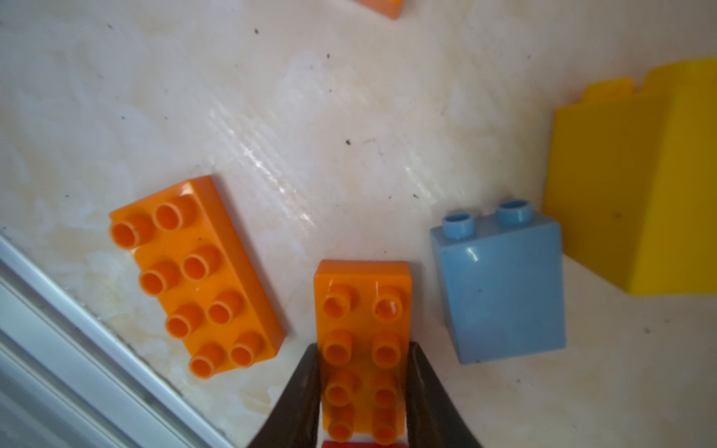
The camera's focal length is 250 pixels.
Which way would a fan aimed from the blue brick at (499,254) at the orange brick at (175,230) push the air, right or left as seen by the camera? Left
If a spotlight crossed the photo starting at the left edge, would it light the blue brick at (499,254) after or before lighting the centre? After
